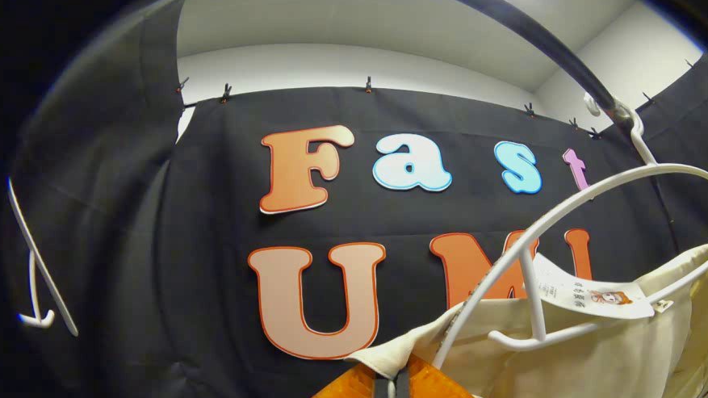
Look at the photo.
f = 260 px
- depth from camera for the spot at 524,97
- 202.9 centimetres.
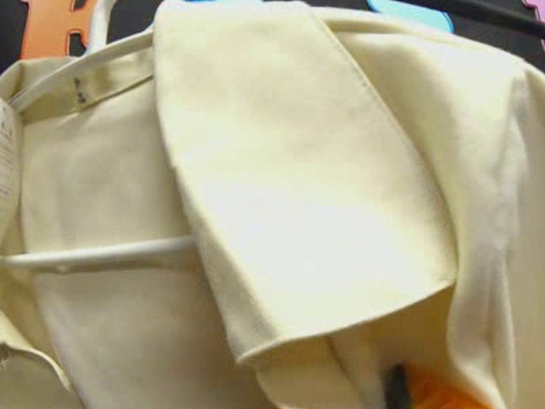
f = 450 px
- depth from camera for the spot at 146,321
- 19.6 centimetres.
